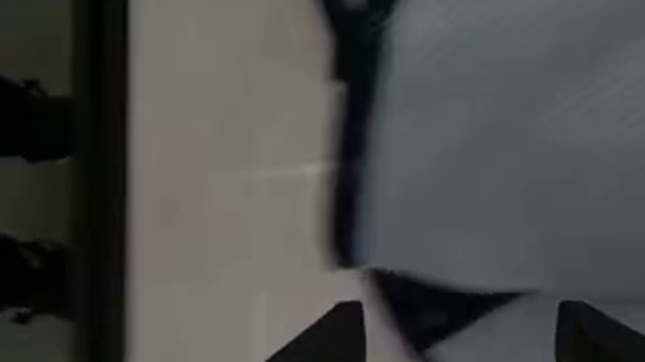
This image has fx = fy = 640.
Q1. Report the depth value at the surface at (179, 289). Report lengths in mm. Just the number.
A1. 190

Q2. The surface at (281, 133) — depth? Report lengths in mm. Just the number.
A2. 186

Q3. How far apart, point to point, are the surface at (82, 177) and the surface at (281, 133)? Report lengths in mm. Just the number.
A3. 67

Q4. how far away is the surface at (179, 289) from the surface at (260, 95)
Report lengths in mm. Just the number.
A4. 61

